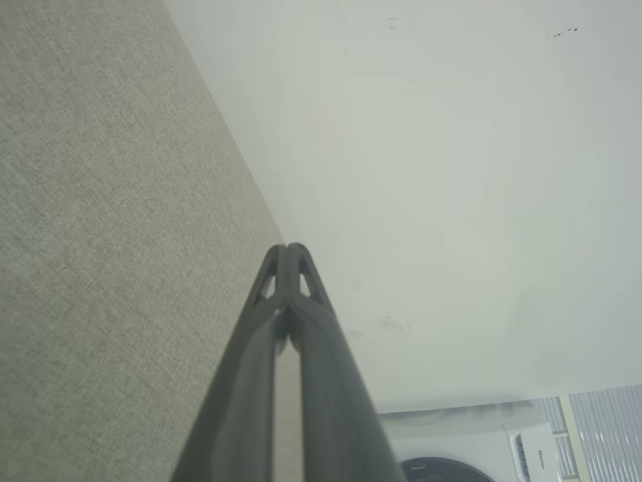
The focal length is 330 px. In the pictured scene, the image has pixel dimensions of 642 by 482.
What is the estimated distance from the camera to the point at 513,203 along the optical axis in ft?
2.239

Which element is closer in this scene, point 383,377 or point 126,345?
point 126,345

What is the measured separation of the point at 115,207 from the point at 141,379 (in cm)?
10.0

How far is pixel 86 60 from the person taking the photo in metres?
0.181

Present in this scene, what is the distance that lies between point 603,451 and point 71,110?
5.039ft

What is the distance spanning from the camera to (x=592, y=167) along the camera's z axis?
62.3 centimetres

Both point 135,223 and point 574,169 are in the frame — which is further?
point 574,169

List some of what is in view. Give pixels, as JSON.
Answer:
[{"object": "white washing machine", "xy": [463, 442]}]

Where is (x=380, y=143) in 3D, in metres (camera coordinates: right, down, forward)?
(0.113, -0.187, 0.624)

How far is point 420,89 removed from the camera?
56.3 cm

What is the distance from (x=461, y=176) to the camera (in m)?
0.655

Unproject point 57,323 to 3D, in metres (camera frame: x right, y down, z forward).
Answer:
(-0.122, 0.038, 0.141)

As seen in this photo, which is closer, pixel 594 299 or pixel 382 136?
pixel 382 136

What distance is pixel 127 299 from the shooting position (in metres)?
0.179

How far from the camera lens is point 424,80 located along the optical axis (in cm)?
55.4

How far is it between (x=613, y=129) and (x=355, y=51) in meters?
0.481

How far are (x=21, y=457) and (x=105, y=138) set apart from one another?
164 millimetres

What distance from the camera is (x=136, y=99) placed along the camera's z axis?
0.711 ft
